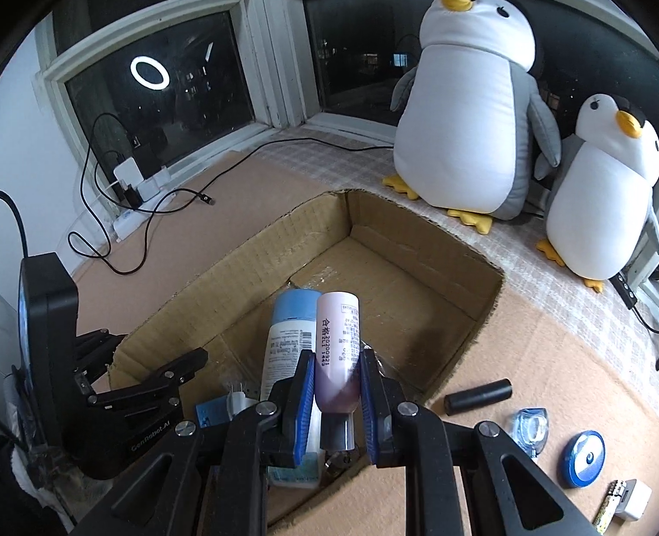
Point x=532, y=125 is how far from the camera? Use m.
around 0.187 meters

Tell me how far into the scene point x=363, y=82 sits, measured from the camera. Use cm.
around 41.7 centimeters

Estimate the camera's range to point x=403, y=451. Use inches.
around 2.4 inches

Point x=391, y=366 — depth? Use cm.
around 18.1 centimeters

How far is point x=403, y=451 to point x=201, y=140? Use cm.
around 62.5 centimeters

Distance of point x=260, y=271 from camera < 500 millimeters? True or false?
true

